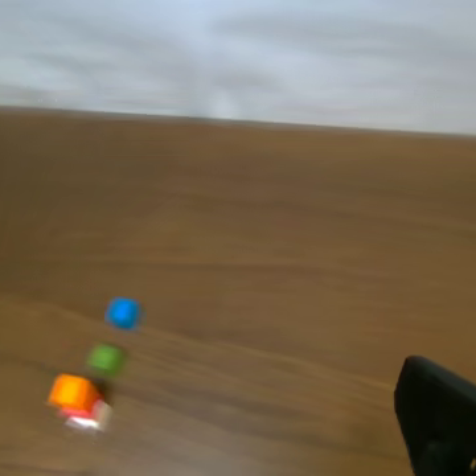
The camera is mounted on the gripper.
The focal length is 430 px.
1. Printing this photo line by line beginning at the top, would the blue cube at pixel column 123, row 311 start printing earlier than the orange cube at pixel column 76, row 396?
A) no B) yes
B)
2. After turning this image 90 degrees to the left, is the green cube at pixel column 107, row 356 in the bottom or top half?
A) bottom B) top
A)
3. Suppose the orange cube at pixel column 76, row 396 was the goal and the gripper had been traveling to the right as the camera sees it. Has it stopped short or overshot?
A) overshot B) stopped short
A)
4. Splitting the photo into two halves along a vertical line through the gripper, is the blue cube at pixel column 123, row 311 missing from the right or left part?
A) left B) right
B)
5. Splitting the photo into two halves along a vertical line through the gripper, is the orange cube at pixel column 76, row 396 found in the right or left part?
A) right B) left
B)
